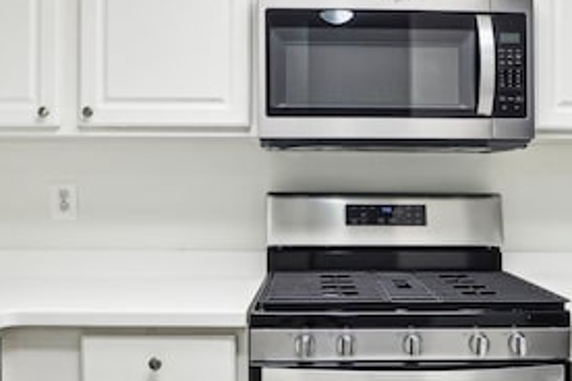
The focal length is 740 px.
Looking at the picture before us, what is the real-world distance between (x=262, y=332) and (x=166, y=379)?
0.24 metres

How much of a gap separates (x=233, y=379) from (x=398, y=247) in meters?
0.76

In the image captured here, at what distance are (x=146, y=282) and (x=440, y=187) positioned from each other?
0.93 m

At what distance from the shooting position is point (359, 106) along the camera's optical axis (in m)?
1.95

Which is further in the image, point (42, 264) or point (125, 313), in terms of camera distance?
point (42, 264)

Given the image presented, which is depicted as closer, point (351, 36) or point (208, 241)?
point (351, 36)

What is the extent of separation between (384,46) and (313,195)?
527mm

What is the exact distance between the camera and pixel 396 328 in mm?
1657

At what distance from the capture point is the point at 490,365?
1.65m

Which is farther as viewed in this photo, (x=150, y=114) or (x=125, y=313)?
(x=150, y=114)

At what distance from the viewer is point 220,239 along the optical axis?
233 cm

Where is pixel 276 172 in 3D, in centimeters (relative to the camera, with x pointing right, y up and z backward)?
(-2, 5, -232)

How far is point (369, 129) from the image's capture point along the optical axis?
1.94 meters

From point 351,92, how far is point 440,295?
1.92 ft

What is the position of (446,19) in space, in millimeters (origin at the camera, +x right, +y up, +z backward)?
(430, 455, -1936)

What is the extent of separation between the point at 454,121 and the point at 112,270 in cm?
114

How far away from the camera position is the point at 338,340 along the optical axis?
166cm

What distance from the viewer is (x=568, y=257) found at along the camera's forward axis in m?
2.27

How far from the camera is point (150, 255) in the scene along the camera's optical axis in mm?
2328

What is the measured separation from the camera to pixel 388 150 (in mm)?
2117

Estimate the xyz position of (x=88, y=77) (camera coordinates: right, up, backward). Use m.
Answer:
(-0.52, 0.30, -2.05)
